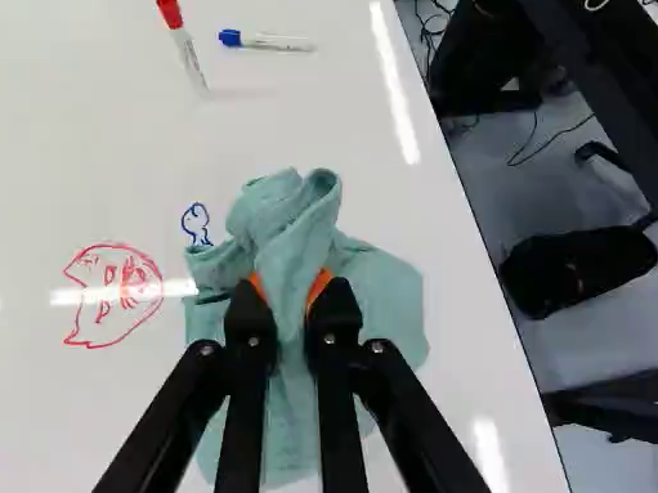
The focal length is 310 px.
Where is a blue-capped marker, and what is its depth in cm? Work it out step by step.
Position in the image: (232, 37)
Edges: (218, 36), (315, 48)
Size in pixels = sqrt((315 - 218)**2 + (48 - 36)**2) = 98 px
Actual size ~ 12.6 cm
Depth = focal length * actual size / size in pixels = 310 * 12.6 / 98 = 39.9 cm
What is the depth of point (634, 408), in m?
0.68
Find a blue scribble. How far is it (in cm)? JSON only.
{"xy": [195, 220], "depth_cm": 31.7}
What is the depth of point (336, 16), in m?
0.42
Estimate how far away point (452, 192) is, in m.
0.33
